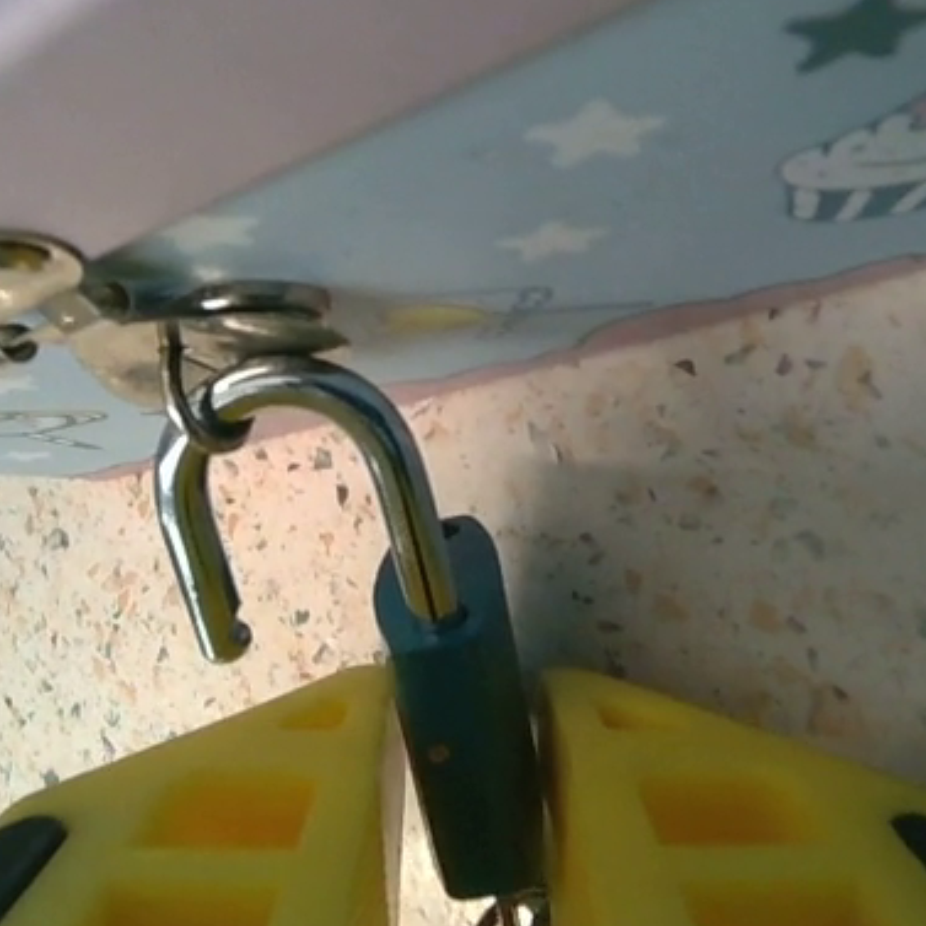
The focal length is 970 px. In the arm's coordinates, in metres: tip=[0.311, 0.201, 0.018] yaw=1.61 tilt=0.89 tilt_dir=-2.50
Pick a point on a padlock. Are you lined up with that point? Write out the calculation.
Padlock: pixel (460, 743)
Going straight down, the gripper lands at: (472, 715)
Gap right in the picture ≈ 0.003 m
Gap up in the picture ≈ -0.001 m
Picture right, in the arm's axes = (cos(yaw), sin(yaw)) = (cos(1.61), sin(1.61)) = (-0.039, 0.999)
Picture up, in the arm's axes = (-sin(yaw), cos(yaw)) = (-0.999, -0.039)
Move = gap right × picture right + gap up × picture up = 0.003 × (-0.039, 0.999) + (-0.001) × (-0.999, -0.039) = (0.001, 0.003) m
Target = tip + move = (0.311, 0.201) + (0.001, 0.003) = (0.312, 0.204) m
Length of the move = √(0.001² + 0.003²) = 0.003 m
Lined up (within 0.02 m)? 0.003 < 0.02, so yes
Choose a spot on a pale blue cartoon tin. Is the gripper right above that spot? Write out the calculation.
Pale blue cartoon tin: pixel (772, 79)
Going straight down, the gripper lands at: (472, 715)
Gap right in the picture ≈ 0.043 m
Gap up in the picture ≈ 0.039 m
Picture right, in the arm's axes = (cos(yaw), sin(yaw)) = (cos(1.61), sin(1.61)) = (-0.039, 0.999)
Picture up, in the arm's axes = (-sin(yaw), cos(yaw)) = (-0.999, -0.039)
Move = gap right × picture right + gap up × picture up = 0.043 × (-0.039, 0.999) + 0.039 × (-0.999, -0.039) = (-0.041, 0.041) m
Target = tip + move = (0.311, 0.201) + (-0.041, 0.041) = (0.270, 0.242) m
Length of the move = √((-0.041)² + 0.041²) = 0.058 m
Lined up (within 0.02 m)? 0.058 ≥ 0.02, so no
